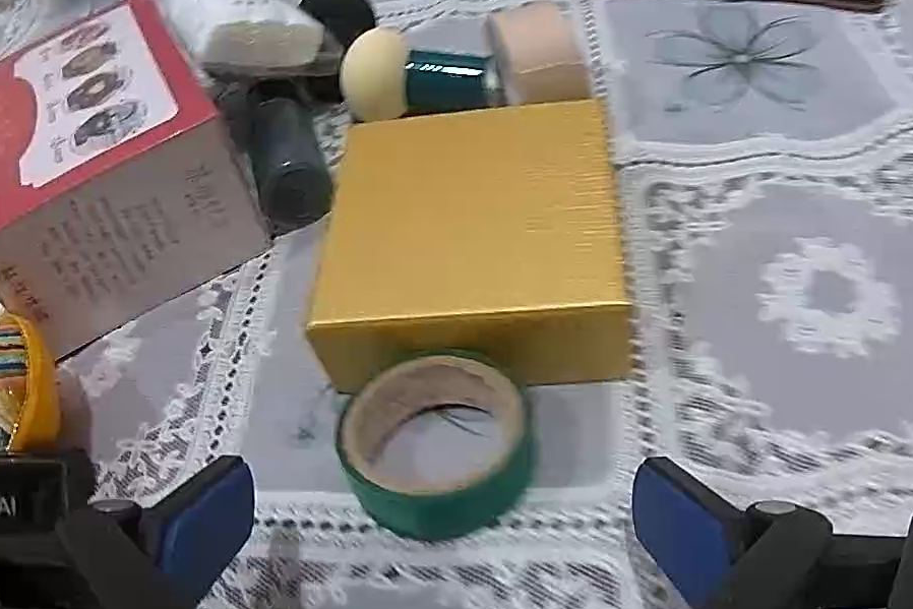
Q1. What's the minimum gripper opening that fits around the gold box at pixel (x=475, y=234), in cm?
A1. Around 8.3 cm

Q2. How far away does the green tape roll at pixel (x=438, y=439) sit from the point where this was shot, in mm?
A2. Around 200 mm

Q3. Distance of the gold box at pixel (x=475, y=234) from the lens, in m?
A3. Around 0.207 m

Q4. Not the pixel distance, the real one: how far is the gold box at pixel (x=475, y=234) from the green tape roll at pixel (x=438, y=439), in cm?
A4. Around 5.6 cm

